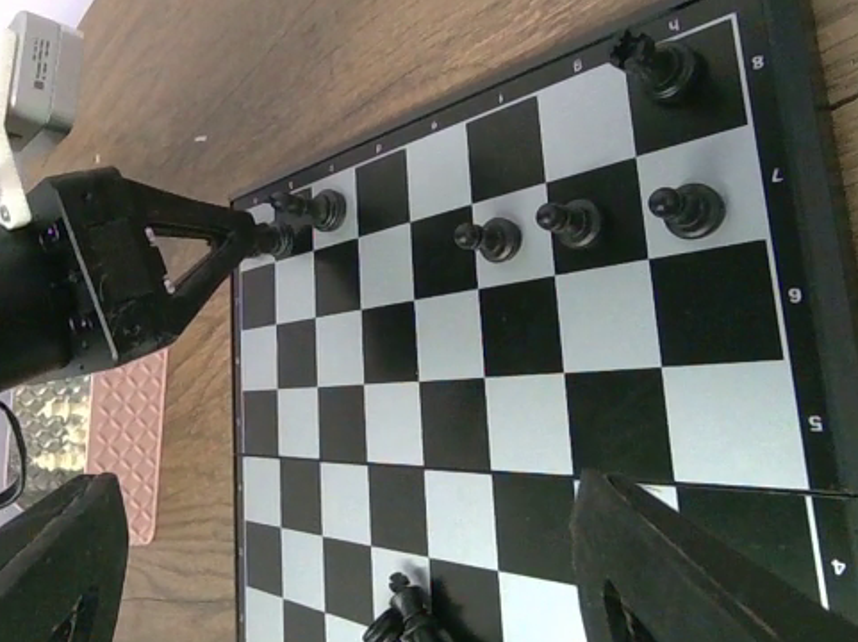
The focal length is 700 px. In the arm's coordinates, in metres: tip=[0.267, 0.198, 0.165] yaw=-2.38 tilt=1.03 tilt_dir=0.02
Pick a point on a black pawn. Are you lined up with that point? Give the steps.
Black pawn: at (691, 209)
Where the gripper would land, going straight down: (753, 461)
Offset right in the image ≈ -0.004 m
Offset up in the image ≈ 0.066 m
Image right, in the arm's axes = (cos(yaw), sin(yaw)) = (cos(-2.38), sin(-2.38)) = (-0.724, -0.690)
Image up, in the arm's axes = (-sin(yaw), cos(yaw)) = (0.690, -0.724)
Move = offset right × image right + offset up × image up = -0.004 × (-0.724, -0.690) + 0.066 × (0.690, -0.724) = (0.048, -0.045) m
New position = tip + move = (0.267, 0.198) + (0.048, -0.045) = (0.315, 0.153) m
Length of the move = √(0.048² + (-0.045)²) = 0.066 m
Lined up (within 0.02 m)? 0.066 ≥ 0.02, so no
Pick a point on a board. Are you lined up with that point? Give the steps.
Board: at (430, 391)
Where the gripper would land, going straight down: (753, 461)
Offset right in the image ≈ -0.111 m
Offset up in the image ≈ 0.019 m
Image right, in the arm's axes = (cos(yaw), sin(yaw)) = (cos(-2.38), sin(-2.38)) = (-0.724, -0.690)
Image up, in the arm's axes = (-sin(yaw), cos(yaw)) = (0.690, -0.724)
Move = offset right × image right + offset up × image up = -0.111 × (-0.724, -0.690) + 0.019 × (0.690, -0.724) = (0.093, 0.063) m
New position = tip + move = (0.267, 0.198) + (0.093, 0.063) = (0.360, 0.261) m
Length of the move = √(0.093² + 0.063²) = 0.112 m
Lined up (within 0.02 m)? 0.112 ≥ 0.02, so no
